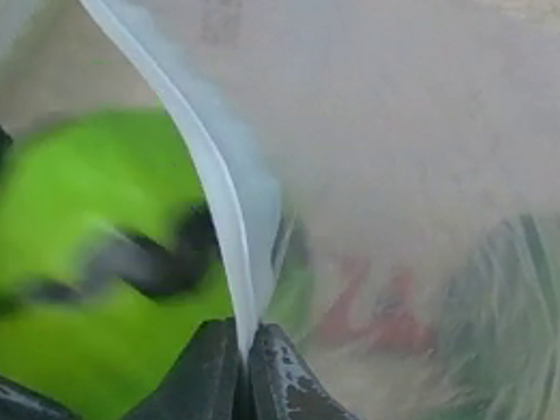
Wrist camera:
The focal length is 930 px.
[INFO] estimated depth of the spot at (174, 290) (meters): 0.162
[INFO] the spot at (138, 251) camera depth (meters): 0.163
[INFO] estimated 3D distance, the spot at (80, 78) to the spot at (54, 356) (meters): 0.317
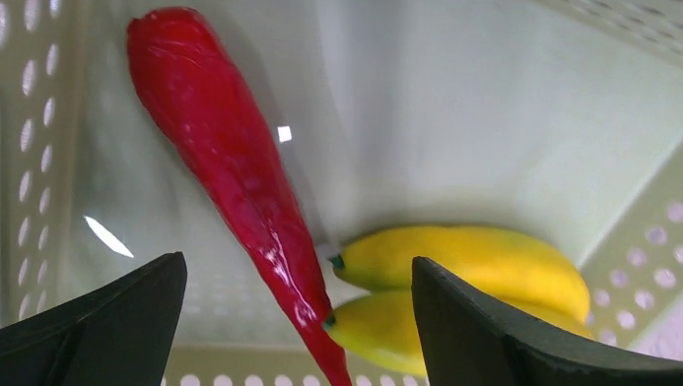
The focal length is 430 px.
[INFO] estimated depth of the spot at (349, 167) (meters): 0.171
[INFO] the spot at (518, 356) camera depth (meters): 0.072
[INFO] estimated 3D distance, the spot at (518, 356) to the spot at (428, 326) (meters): 0.055
